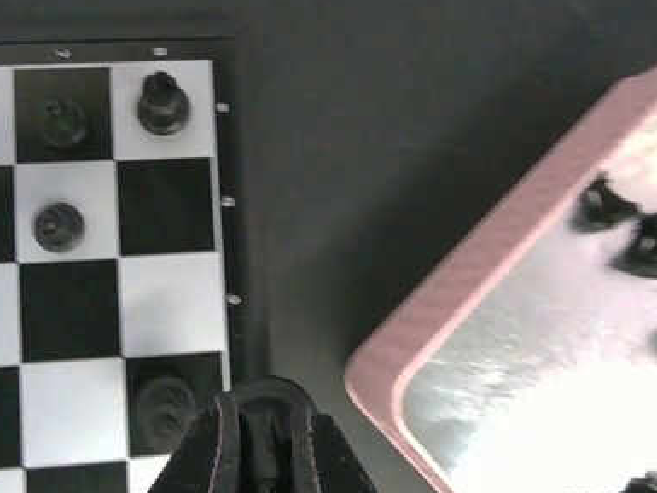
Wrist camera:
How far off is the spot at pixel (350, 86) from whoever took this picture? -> 9.6 in
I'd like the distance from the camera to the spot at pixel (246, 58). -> 8.8 in
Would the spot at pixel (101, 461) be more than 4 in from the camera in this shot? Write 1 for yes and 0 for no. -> 1
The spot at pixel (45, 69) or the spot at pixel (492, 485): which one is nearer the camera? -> the spot at pixel (45, 69)
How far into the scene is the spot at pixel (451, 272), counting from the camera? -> 9.1 in
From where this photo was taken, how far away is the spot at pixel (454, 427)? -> 9.6 in
